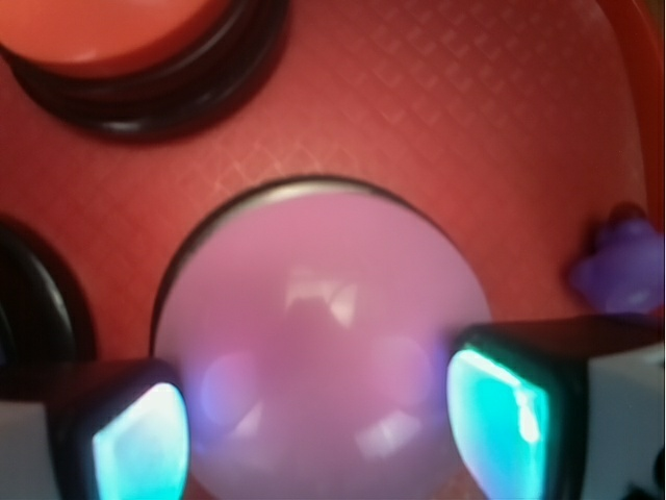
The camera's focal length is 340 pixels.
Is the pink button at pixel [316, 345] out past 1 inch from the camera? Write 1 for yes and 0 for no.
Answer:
1
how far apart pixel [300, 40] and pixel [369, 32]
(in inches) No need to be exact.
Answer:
around 1 inch
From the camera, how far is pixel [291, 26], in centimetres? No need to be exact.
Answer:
around 10 centimetres
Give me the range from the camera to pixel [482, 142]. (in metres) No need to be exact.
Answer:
around 0.11 metres
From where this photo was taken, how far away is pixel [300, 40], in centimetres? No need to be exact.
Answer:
around 10 centimetres
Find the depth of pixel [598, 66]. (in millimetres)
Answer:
around 113 millimetres
